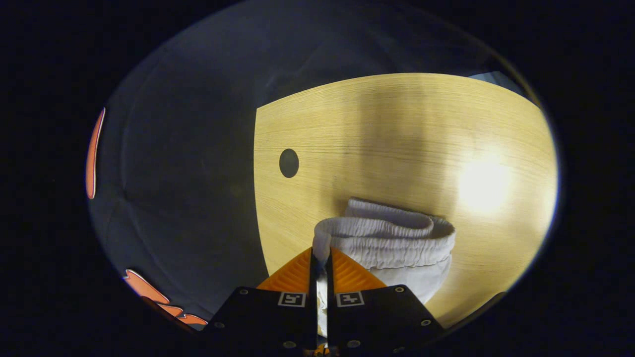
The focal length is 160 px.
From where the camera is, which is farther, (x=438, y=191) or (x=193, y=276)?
(x=193, y=276)

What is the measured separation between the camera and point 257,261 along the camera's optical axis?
0.493 meters

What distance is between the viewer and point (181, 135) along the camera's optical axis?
0.200 metres

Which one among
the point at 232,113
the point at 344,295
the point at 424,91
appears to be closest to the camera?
the point at 344,295

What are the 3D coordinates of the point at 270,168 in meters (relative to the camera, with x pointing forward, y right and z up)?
(0.334, -0.092, 0.061)

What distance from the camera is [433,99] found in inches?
5.14

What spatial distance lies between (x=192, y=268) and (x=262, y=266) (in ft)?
0.930

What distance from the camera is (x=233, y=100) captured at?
0.861 feet

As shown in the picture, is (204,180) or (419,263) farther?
(204,180)

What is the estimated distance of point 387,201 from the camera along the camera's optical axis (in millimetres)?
207

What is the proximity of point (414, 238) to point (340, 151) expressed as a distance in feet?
0.551

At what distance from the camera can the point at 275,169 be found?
1.069ft

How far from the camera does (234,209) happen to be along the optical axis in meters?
0.368

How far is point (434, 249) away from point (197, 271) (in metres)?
0.493

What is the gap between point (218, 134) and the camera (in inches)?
10.67

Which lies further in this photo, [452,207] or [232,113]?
[232,113]

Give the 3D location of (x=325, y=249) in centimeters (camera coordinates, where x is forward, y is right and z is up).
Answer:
(12.8, 1.0, -5.2)

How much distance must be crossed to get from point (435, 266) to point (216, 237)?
441 mm

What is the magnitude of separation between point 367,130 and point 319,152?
8.6 centimetres

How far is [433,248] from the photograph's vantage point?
13.8 cm

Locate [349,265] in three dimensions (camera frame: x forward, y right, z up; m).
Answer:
(0.106, 0.025, -0.059)

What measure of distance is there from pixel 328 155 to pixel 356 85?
136mm

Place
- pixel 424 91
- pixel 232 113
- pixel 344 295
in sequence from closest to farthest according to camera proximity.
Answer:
pixel 344 295
pixel 424 91
pixel 232 113
